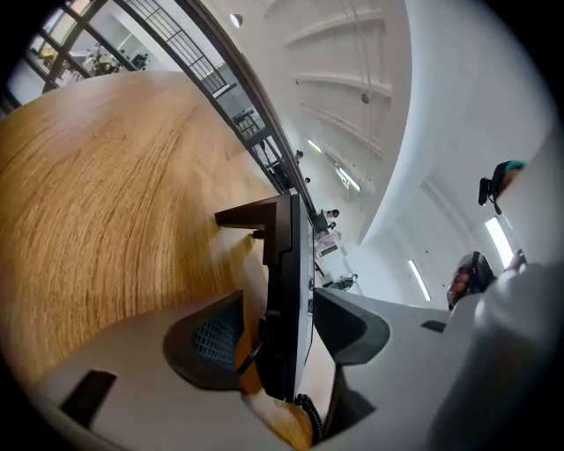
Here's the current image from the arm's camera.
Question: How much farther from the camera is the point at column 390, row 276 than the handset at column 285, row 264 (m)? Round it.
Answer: 3.4 meters

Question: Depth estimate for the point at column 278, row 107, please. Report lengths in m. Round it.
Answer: 4.5 meters

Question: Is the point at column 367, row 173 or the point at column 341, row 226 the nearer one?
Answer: the point at column 367, row 173

